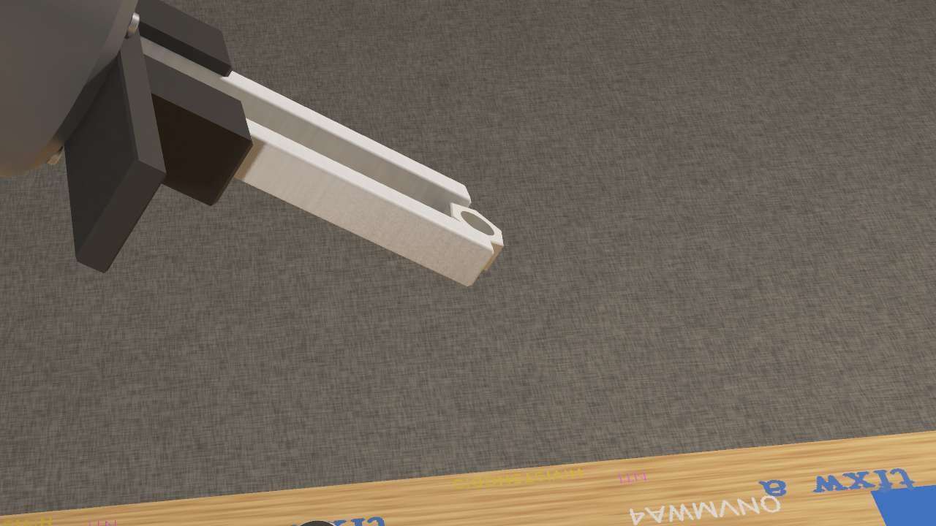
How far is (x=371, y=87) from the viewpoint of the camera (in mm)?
2572

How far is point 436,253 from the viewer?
0.428 meters

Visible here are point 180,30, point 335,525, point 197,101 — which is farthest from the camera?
point 335,525

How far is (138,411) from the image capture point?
2029 millimetres

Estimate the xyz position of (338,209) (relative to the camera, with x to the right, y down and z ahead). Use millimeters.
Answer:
(-25, -11, 418)

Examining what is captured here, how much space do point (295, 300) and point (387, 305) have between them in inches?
3.72

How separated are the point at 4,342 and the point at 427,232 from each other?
1765mm

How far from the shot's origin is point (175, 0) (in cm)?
277.9

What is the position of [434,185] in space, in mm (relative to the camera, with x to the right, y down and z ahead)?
(-7, -16, 446)

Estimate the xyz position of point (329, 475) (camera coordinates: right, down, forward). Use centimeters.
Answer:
(-12.6, 19.4, 194.4)

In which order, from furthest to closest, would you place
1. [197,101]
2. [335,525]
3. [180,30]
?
[335,525], [180,30], [197,101]

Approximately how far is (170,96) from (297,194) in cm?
3.7

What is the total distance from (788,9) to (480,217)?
7.697 feet

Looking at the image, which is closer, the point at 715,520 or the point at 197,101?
the point at 197,101

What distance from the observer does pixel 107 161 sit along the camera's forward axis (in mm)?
362

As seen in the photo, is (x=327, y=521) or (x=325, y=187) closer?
(x=325, y=187)

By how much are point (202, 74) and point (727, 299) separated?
5.862ft

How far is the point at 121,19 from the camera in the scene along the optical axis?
1.256 feet

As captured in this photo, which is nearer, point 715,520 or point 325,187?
point 325,187

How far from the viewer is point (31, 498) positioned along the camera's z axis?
1.921 meters

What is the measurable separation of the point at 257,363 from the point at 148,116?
1.737 metres

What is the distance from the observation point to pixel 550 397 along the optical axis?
2.041m

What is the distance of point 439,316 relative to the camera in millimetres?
2158
